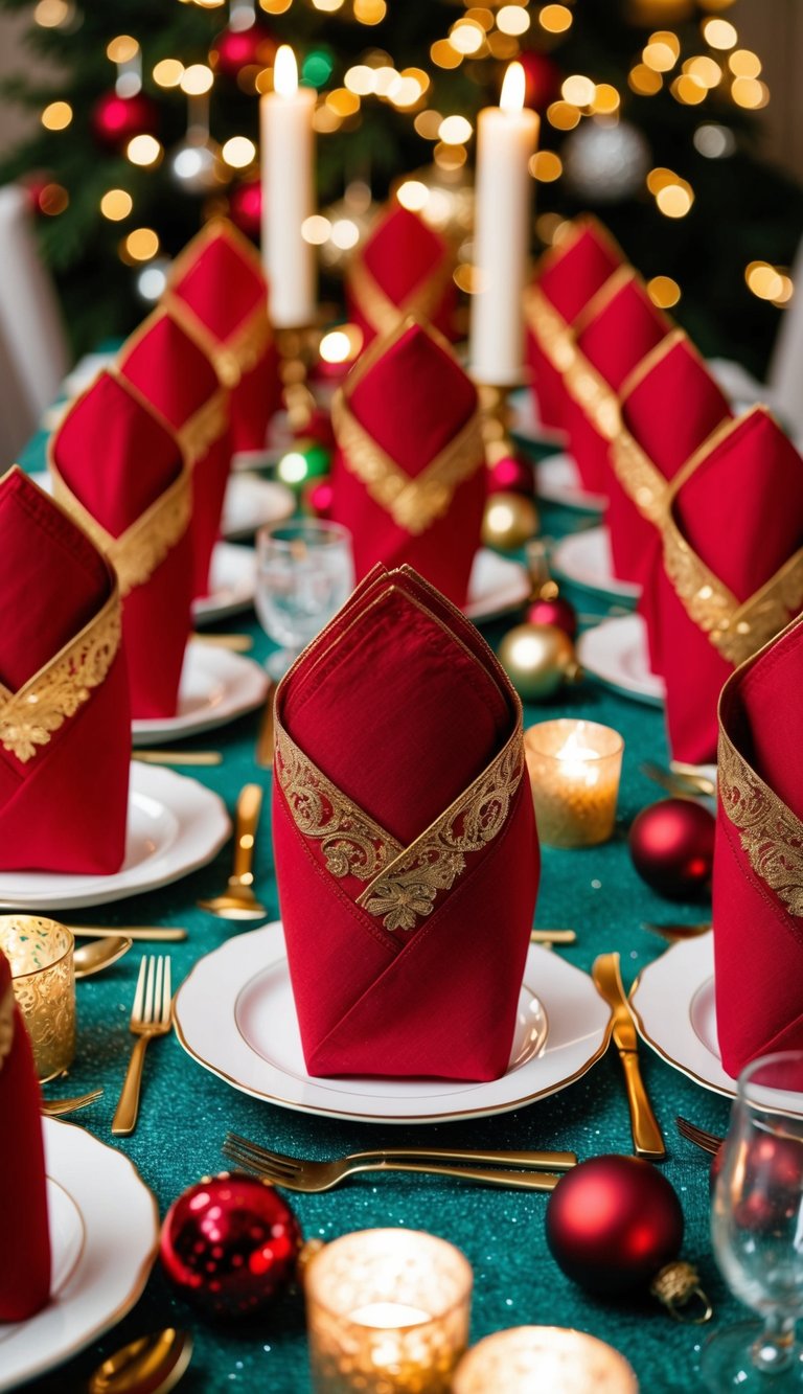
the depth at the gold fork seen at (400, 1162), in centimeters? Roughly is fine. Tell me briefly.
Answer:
The distance from the camera to the gold fork seen at (400, 1162) is 123 centimeters.
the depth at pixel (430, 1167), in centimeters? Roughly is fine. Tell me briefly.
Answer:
The distance from the camera to pixel (430, 1167) is 122 centimeters.
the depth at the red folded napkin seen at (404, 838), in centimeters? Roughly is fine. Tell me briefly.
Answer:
The distance from the camera to the red folded napkin seen at (404, 838) is 124 centimeters.
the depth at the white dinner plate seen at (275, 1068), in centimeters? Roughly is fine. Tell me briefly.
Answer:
The distance from the camera to the white dinner plate seen at (275, 1068) is 126 centimeters.
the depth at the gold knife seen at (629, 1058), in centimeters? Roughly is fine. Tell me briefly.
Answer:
The distance from the camera to the gold knife seen at (629, 1058) is 132 centimeters.
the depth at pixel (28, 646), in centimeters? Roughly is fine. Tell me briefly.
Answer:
The distance from the camera to pixel (28, 646) is 144 centimeters.
